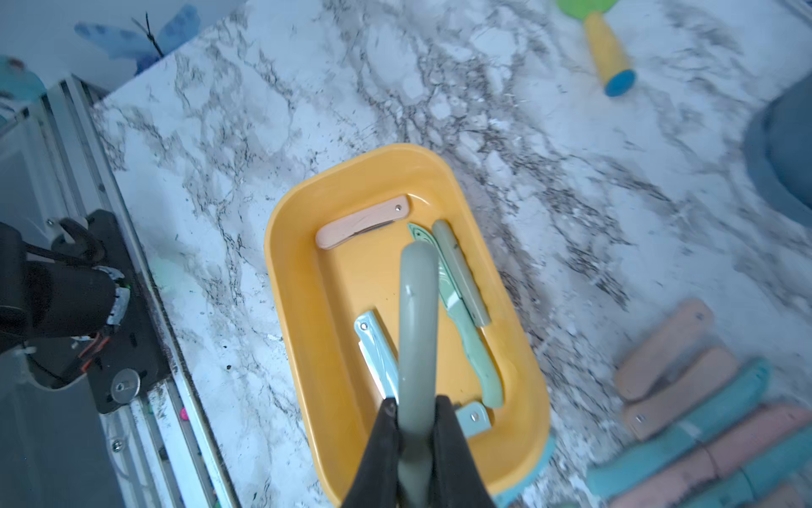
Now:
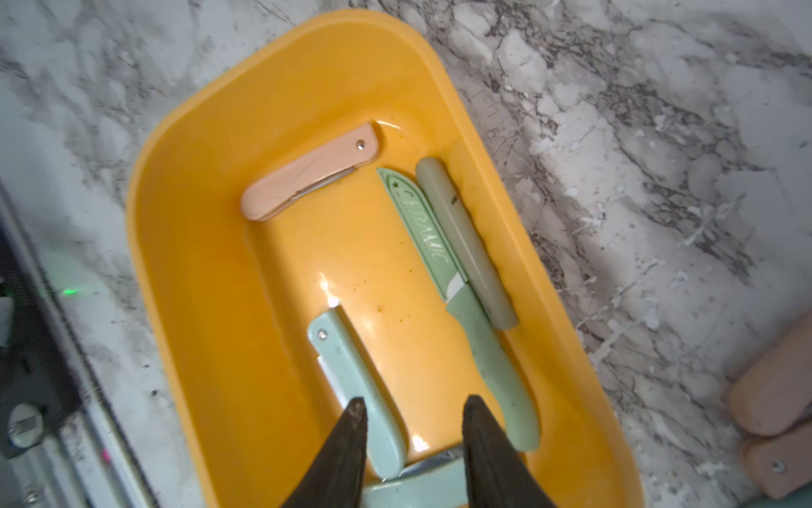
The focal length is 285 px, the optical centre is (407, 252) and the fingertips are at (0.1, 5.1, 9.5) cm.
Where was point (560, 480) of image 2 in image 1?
[515, 429]
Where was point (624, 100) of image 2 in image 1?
[556, 198]
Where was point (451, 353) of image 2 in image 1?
[448, 342]
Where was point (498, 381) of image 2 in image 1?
[477, 361]
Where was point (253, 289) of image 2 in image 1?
[318, 292]
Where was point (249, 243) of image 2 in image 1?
[317, 263]
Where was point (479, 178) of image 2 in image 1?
[471, 235]
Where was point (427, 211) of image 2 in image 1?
[437, 252]
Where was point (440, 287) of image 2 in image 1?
[443, 299]
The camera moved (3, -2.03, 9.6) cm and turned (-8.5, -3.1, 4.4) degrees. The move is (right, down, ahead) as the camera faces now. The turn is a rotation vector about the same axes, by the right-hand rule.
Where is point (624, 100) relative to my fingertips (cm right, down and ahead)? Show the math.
Match in image 1: (556, 198)
Lens distortion: small
With the camera's turn undone = (556, 198) rotated by (8.5, 3.1, -4.4) degrees = (577, 137)
Parallax in x = 577 - 624 = -47 px
Pixels from centre = 577 - 407 = 170 px
Depth = (focal length * move right - pixels from centre * move ahead) / parallax = (285 * 3 - 170 * 9.6) / (-47) = (855 - 1632) / (-47) = -777 / (-47) = 16.5 cm
Right of the camera: about 12.6 cm
Down from the camera: about -8.2 cm
Offset = (right, down, depth) - fingertips = (12.6, -8.2, 16.5) - (0.1, 5.1, 9.5) = (12.5, -13.3, 7.0) cm
Would the fingertips close on that exact spot? no
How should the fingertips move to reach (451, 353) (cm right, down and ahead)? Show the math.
Match in image 1: (448, 342)
Lens distortion: small
With the camera's turn undone = (448, 342) rotated by (8.5, 3.1, -4.4) degrees = (467, 294)
Parallax in y = 294 - 353 = -59 px
Pixels from centre = 294 - 252 = 42 px
Depth = (focal length * move down - pixels from centre * move ahead) / parallax = (285 * (-2.03) - 42 * 9.6) / (-59) = (-578.55 - 403.2) / (-59) = -981.75 / (-59) = 16.6 cm
Right of the camera: about 2.6 cm
Down from the camera: about 5.5 cm
Offset = (right, down, depth) - fingertips = (2.6, 5.5, 16.6) - (0.1, 5.1, 9.5) = (2.5, 0.4, 7.1) cm
Would the fingertips close on that exact spot? no
